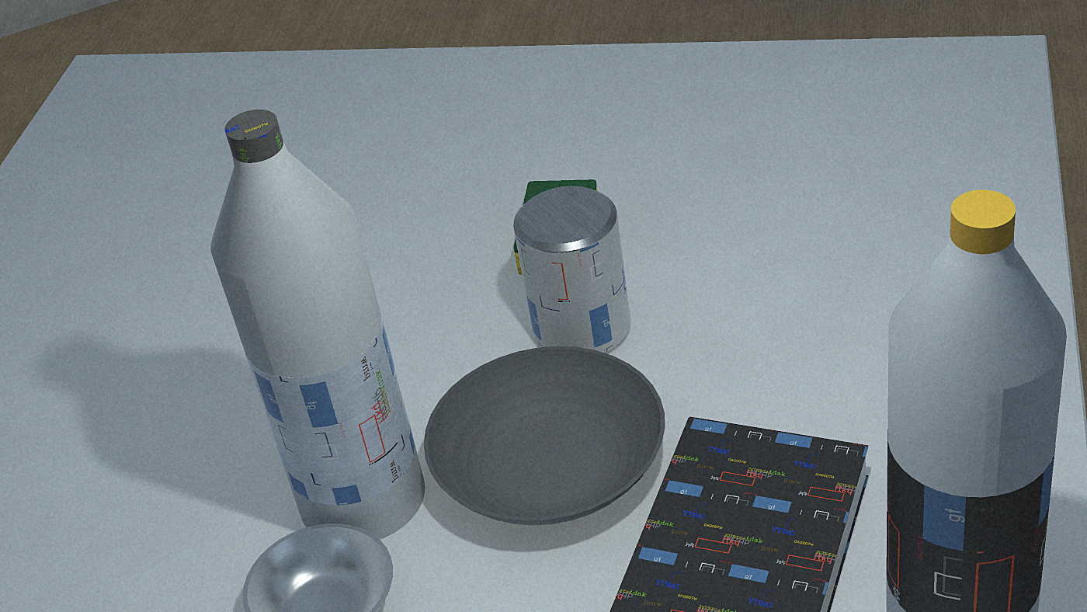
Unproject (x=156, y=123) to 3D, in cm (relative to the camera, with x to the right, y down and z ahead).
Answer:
(-36.1, -17.1, 152.2)

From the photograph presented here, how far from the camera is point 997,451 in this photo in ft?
2.713

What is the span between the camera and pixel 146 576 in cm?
109.3

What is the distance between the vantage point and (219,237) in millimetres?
955

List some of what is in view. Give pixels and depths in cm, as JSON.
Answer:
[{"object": "bowl", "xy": [544, 435], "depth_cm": 113.9}, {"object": "can", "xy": [573, 269], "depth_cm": 113.8}]

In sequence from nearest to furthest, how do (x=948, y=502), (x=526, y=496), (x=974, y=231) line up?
(x=974, y=231), (x=948, y=502), (x=526, y=496)

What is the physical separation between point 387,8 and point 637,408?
2028 millimetres

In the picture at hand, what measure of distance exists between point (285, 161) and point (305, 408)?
16.4 centimetres

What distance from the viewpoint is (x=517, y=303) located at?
1257 millimetres

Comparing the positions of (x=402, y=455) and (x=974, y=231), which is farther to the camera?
(x=402, y=455)

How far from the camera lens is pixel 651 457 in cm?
106.3

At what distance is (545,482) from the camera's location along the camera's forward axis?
3.625ft

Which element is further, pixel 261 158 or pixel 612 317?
pixel 612 317

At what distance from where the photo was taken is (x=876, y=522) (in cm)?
104.6

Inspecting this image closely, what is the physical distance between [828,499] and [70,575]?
509 millimetres

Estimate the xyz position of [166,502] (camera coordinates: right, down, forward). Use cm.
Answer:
(-26.4, 13.8, 114.3)

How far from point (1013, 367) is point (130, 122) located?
0.979m

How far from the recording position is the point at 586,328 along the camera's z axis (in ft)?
3.854
